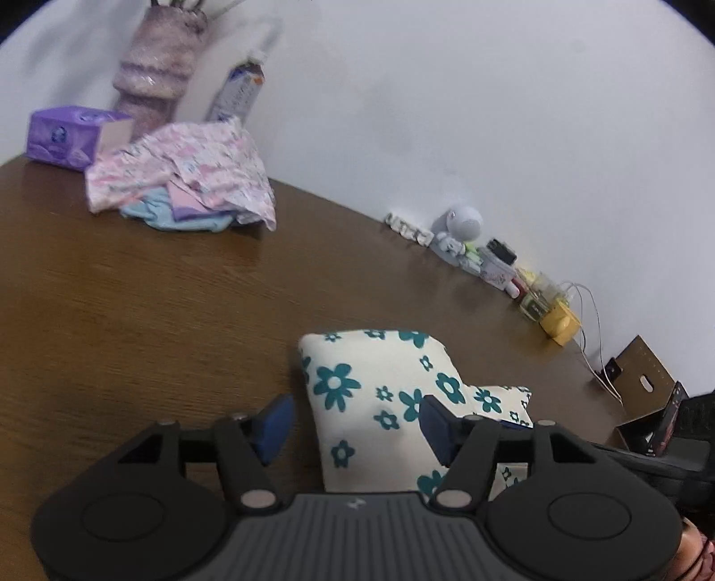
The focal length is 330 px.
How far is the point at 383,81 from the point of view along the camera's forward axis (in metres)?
0.504

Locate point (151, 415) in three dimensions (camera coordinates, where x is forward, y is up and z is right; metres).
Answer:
(0.154, -0.052, -0.115)

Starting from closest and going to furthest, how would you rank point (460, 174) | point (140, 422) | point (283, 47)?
point (140, 422) → point (283, 47) → point (460, 174)

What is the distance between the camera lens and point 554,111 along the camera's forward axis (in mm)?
576

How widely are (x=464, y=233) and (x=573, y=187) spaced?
40.6 centimetres

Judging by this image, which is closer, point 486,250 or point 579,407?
point 579,407

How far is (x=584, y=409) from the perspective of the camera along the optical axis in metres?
0.500

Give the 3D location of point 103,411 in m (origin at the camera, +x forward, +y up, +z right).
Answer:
(0.137, -0.049, -0.139)

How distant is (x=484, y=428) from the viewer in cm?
9.4

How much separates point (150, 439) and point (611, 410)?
864mm

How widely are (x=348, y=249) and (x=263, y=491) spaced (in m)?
0.438

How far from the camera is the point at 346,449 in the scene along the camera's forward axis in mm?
173

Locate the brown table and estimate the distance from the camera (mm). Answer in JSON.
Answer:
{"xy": [134, 313], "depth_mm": 197}

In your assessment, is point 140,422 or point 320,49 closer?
point 140,422

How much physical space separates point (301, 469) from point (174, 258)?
0.211 meters

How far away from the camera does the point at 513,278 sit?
31.68 inches

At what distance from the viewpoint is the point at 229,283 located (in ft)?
0.912

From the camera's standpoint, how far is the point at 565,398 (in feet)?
1.589

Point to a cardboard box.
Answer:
[641, 380]

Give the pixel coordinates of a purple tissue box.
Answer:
[63, 136]

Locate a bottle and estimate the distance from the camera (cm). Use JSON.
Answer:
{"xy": [237, 92], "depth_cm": 40.4}
